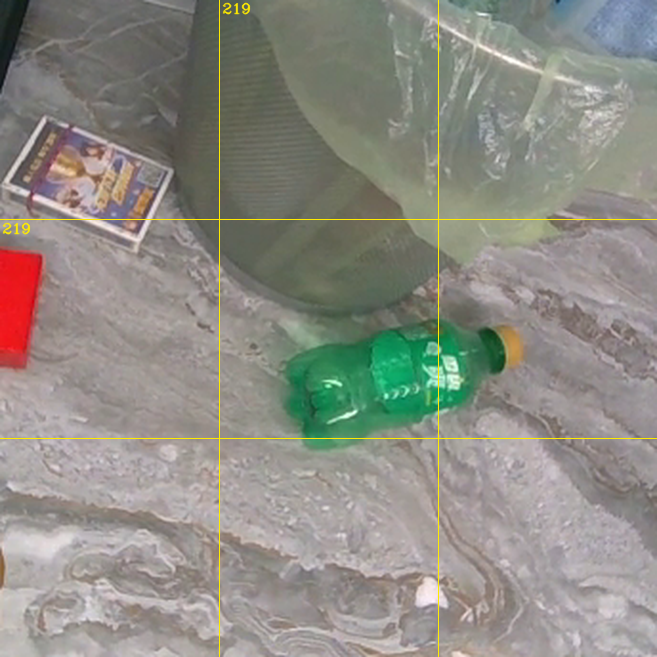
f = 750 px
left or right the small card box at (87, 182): left
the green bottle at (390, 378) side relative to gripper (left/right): right
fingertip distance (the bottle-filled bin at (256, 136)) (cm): 30.3
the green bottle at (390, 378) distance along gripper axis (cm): 30.3
